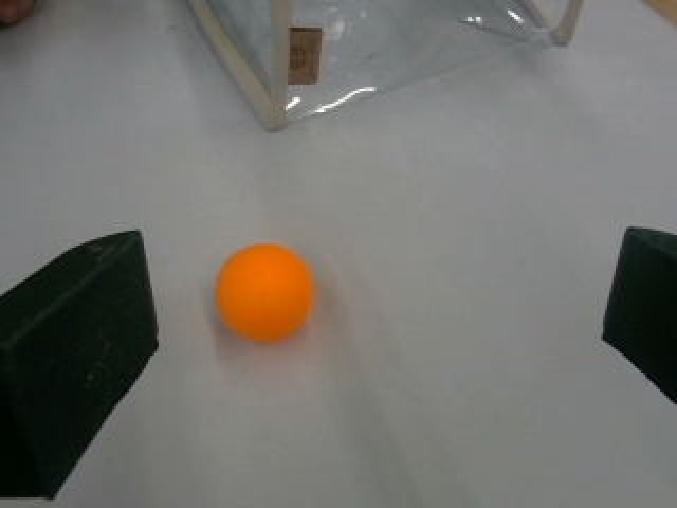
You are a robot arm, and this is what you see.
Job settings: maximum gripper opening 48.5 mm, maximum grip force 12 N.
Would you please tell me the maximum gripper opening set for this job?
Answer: 48.5 mm
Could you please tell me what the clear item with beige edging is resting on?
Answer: The clear item with beige edging is resting on a white surface.
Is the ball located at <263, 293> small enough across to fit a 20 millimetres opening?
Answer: no
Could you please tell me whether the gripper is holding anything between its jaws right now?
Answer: No, the gripper's jaws are open and not holding anything.
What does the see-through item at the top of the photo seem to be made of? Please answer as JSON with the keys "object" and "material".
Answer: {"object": "see-through item with beige edging", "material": "clear plastic"}
